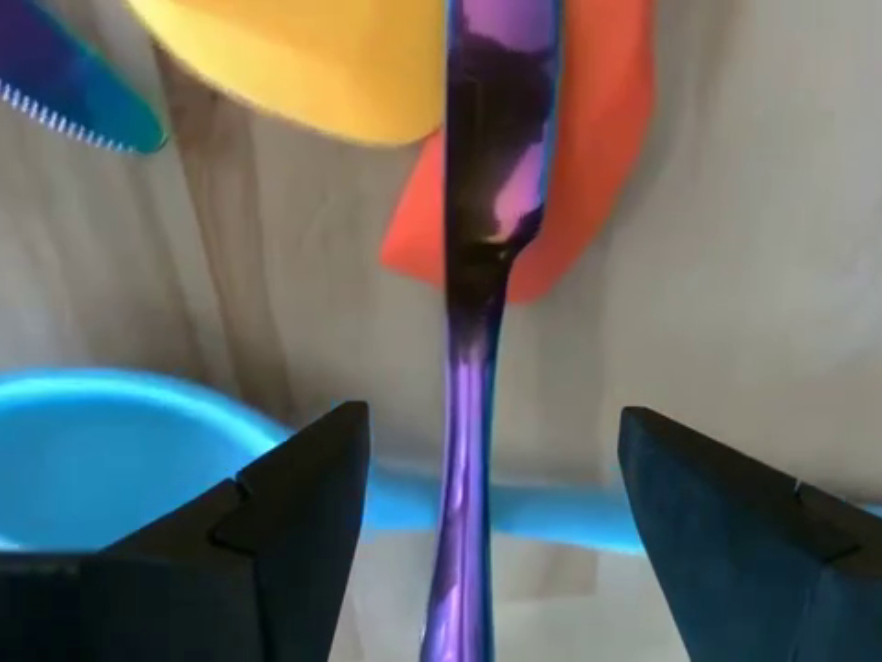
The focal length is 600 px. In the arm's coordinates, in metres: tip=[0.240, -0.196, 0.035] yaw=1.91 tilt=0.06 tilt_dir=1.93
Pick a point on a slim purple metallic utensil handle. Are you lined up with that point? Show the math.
Slim purple metallic utensil handle: pixel (471, 423)
Spot straight below the gripper: (482, 402)
Gap right in the image ≈ -0.003 m
Gap up in the image ≈ -0.004 m
Image right, in the arm's axes = (cos(yaw), sin(yaw)) = (cos(1.91), sin(1.91)) = (-0.333, 0.943)
Image up, in the arm's axes = (-sin(yaw), cos(yaw)) = (-0.943, -0.333)
Move = gap right × image right + gap up × image up = -0.003 × (-0.333, 0.943) + (-0.004) × (-0.943, -0.333) = (0.005, -0.001) m
New position = tip + move = (0.240, -0.196) + (0.005, -0.001) = (0.245, -0.197) m
Distance to move = √(0.005² + (-0.001)²) = 0.005 m
Lined up (within 0.02 m)? 0.005 < 0.02, so yes
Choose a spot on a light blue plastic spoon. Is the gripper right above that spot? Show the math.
Light blue plastic spoon: pixel (65, 451)
Spot straight below the gripper: (482, 402)
Gap right in the image ≈ -0.097 m
Gap up in the image ≈ -0.016 m
Image right, in the arm's axes = (cos(yaw), sin(yaw)) = (cos(1.91), sin(1.91)) = (-0.333, 0.943)
Image up, in the arm's axes = (-sin(yaw), cos(yaw)) = (-0.943, -0.333)
Move = gap right × image right + gap up × image up = -0.097 × (-0.333, 0.943) + (-0.016) × (-0.943, -0.333) = (0.047, -0.086) m
New position = tip + move = (0.240, -0.196) + (0.047, -0.086) = (0.287, -0.282) m
Distance to move = √(0.047² + (-0.086)²) = 0.098 m
Lined up (within 0.02 m)? 0.098 ≥ 0.02, so no
